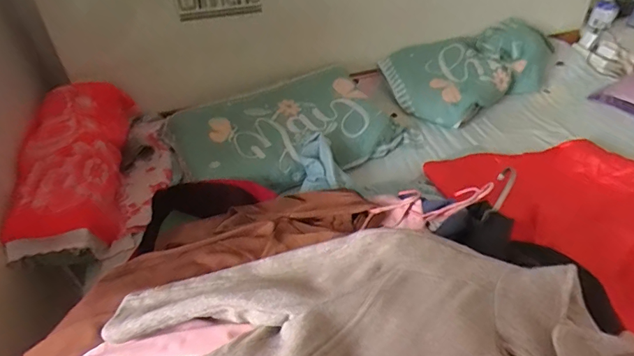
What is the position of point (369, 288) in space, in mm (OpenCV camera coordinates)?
(69, 145, 562)

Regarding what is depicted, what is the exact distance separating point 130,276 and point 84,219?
0.254 metres

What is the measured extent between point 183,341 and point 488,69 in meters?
1.227

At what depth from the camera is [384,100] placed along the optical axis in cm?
140.3

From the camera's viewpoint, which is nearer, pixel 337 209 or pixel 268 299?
pixel 268 299

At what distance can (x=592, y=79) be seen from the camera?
145.3cm

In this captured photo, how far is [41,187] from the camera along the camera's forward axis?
3.260ft

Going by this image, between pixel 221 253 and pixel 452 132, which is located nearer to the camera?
pixel 221 253

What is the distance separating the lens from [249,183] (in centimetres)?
117.3

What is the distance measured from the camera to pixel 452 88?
1338 millimetres

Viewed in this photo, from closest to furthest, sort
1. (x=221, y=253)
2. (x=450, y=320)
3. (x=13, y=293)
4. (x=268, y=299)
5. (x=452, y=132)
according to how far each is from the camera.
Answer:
1. (x=450, y=320)
2. (x=268, y=299)
3. (x=221, y=253)
4. (x=13, y=293)
5. (x=452, y=132)

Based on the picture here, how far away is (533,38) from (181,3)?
1188mm

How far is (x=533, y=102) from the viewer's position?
55.57 inches

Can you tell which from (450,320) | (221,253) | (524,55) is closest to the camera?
(450,320)

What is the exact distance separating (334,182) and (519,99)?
29.89 inches

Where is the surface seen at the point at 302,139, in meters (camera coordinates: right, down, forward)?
(-0.040, -0.109, 1.210)

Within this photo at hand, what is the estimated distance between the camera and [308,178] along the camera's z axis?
1.163 m

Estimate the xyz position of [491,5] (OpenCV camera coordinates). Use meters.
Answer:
(0.822, -0.812, 2.017)

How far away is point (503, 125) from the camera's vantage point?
134.8 centimetres

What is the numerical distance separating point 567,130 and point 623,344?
98.3 cm

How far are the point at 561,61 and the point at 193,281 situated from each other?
1.497m

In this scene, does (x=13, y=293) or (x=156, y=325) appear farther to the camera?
(x=13, y=293)

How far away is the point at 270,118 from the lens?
1255 millimetres
